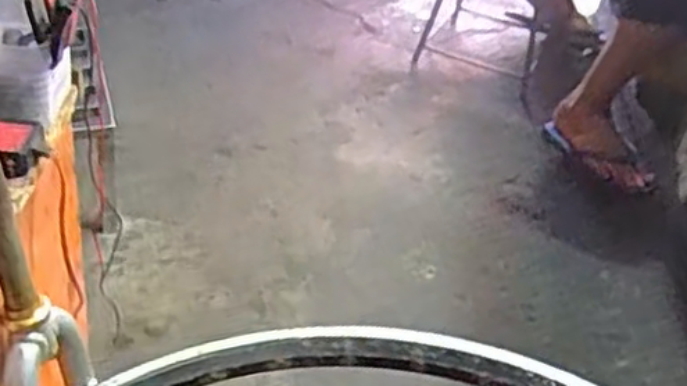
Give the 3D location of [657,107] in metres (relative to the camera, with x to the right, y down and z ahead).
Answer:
(0.583, -0.159, 1.770)

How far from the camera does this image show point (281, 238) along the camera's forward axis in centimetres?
156.1

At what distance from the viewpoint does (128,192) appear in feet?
5.042

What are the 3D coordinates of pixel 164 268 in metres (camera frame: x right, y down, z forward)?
(-0.287, 0.121, 1.456)

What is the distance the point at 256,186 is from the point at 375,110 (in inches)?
14.63

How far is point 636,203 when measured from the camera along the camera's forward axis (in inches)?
69.08

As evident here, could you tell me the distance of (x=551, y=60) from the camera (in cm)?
208.0

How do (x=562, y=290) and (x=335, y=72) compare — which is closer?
(x=562, y=290)

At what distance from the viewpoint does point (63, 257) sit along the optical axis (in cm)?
99.8

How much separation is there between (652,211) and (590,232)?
0.499ft

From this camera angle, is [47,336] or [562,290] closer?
[47,336]

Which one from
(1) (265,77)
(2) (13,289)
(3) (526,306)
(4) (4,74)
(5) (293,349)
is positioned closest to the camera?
(5) (293,349)

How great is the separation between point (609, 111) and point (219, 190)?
0.769 meters

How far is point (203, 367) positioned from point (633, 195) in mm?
1336

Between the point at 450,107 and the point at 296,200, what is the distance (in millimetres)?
480

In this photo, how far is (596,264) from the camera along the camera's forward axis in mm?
1601

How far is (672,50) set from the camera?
1703 mm

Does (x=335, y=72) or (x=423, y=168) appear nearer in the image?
(x=423, y=168)

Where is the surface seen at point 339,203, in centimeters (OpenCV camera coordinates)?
(-0.8, 1.9, 164.0)

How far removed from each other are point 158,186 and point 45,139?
711mm

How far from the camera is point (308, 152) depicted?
68.70 inches

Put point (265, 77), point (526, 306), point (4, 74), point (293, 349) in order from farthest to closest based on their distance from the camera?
1. point (265, 77)
2. point (526, 306)
3. point (4, 74)
4. point (293, 349)

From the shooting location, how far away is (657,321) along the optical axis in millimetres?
1508
